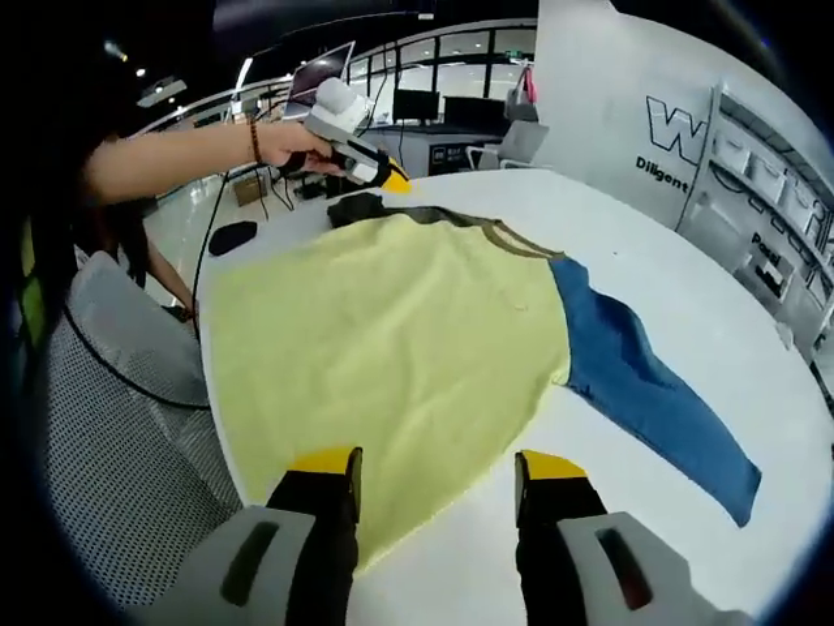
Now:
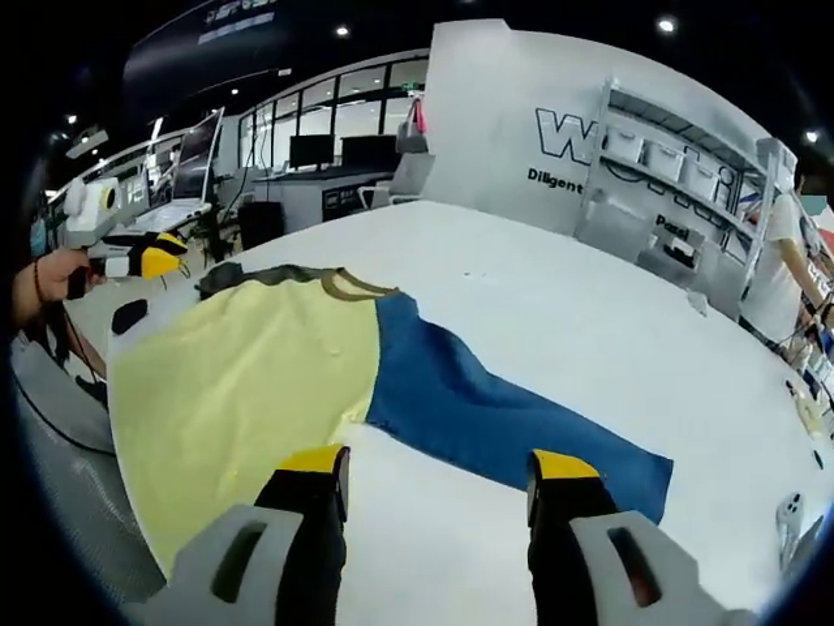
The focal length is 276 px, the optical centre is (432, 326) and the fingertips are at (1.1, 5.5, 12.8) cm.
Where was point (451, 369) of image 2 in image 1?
[630, 344]
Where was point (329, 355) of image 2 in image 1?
[513, 308]
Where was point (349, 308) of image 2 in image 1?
[523, 263]
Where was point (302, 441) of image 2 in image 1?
[505, 399]
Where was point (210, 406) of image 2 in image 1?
[369, 345]
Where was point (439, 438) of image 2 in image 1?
[628, 412]
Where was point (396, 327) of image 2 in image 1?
[575, 293]
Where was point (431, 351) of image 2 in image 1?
[609, 324]
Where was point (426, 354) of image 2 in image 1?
[605, 325]
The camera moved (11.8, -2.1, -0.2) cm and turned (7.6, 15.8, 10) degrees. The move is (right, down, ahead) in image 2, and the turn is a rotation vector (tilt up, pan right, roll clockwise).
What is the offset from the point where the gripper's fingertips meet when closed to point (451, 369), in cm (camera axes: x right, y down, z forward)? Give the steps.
Match in image 1: (630, 344)
Lens distortion: too large to triangulate
Estimated depth ≈ 27.7 cm
Right of the camera = (x - centre x) * depth / focal length = (451 - 432) * 27.7 / 276 = 1.9 cm
Down from the camera = (y - centre y) * depth / focal length = (369 - 326) * 27.7 / 276 = 4.3 cm
From the fingertips = (right, down, depth) - fingertips = (1.9, 4.3, 27.7) - (1.1, 5.5, 12.8) = (0.8, -1.2, 14.9) cm
Between the fingers? no
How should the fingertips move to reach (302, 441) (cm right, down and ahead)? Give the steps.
Match in image 1: (505, 399)
Lens distortion: too large to triangulate
Estimated depth ≈ 19.8 cm
Right of the camera ≈ -10.9 cm
Down from the camera ≈ 9.6 cm
From the fingertips = (right, down, depth) - fingertips = (-10.9, 9.6, 19.8) - (1.1, 5.5, 12.8) = (-12.0, 4.1, 7.0) cm
Between the fingers? no
